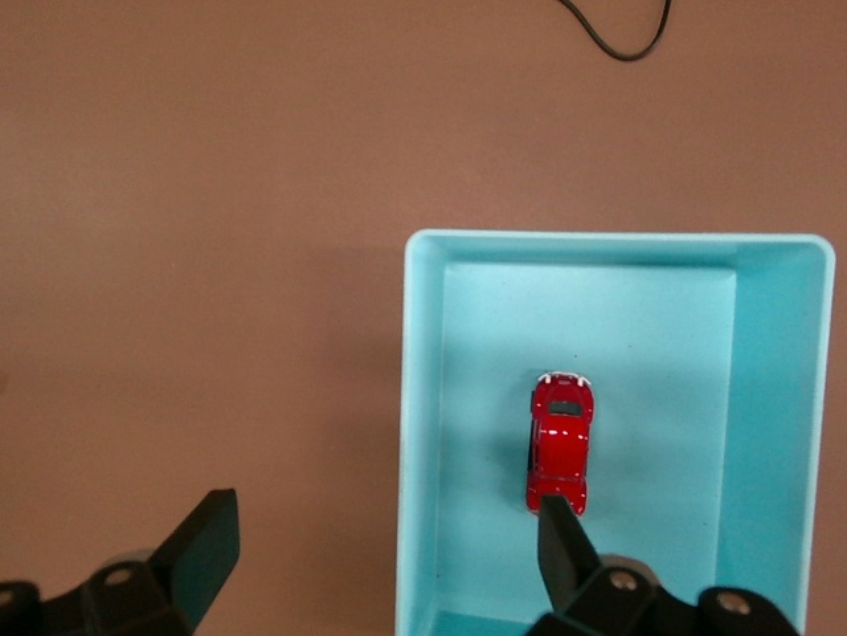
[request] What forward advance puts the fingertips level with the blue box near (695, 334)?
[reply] 0.222 m along the approach axis.
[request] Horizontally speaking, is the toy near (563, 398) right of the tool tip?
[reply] Yes
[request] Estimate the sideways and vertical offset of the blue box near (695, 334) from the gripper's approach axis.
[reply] Move 0.215 m to the right and 0.023 m up.
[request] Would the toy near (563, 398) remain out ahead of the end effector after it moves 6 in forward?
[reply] Yes
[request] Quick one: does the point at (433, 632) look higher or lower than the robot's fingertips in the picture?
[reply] The point at (433, 632) is lower in the picture.
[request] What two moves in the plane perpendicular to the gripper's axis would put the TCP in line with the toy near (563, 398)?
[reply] Aligning the claw with the toy near (563, 398) in the gripper's own frame takes 0.113 m to the right and 0.022 m down.
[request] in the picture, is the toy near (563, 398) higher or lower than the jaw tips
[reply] In the picture, the toy near (563, 398) appears higher than the jaw tips.
